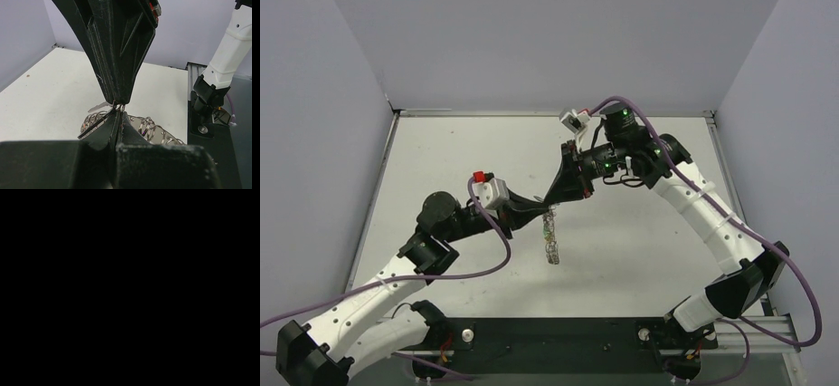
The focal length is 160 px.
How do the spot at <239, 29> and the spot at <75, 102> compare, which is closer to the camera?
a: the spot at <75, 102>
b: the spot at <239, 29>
b
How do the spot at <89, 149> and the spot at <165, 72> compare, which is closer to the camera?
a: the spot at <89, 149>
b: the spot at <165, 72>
a
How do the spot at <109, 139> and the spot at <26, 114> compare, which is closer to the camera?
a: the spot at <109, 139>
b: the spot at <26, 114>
a
